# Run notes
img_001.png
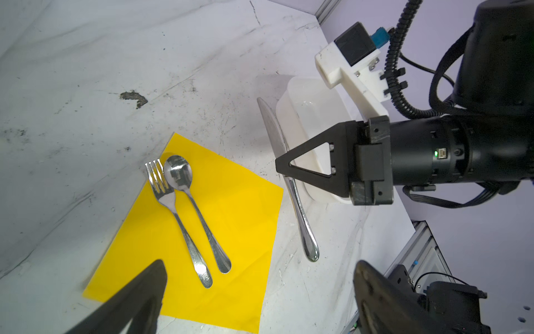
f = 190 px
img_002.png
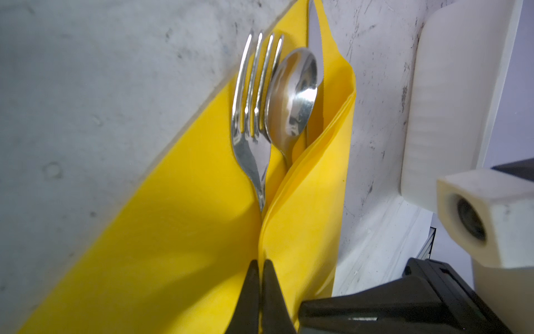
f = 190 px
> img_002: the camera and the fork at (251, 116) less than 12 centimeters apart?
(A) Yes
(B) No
(A) Yes
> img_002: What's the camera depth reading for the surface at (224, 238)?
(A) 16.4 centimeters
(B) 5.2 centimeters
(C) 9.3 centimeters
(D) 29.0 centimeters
(C) 9.3 centimeters
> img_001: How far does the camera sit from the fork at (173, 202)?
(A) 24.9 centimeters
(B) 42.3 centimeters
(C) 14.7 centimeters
(A) 24.9 centimeters
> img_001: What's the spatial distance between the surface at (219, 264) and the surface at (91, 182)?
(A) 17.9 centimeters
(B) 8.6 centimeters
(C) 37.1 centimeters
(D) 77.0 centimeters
(A) 17.9 centimeters
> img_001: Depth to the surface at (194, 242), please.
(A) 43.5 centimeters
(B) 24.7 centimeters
(B) 24.7 centimeters
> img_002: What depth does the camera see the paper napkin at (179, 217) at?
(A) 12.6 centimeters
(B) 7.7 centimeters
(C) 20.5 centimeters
(B) 7.7 centimeters
